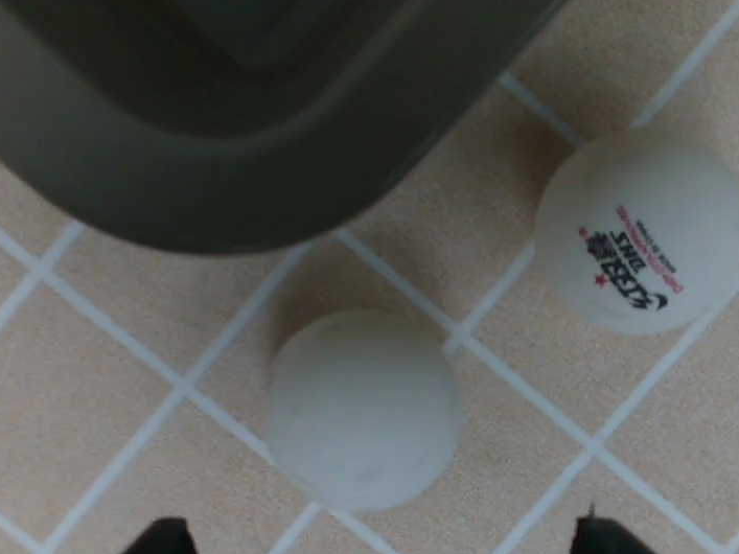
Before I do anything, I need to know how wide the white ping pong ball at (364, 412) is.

0.037 meters.

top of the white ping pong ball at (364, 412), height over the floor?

0.036 meters.

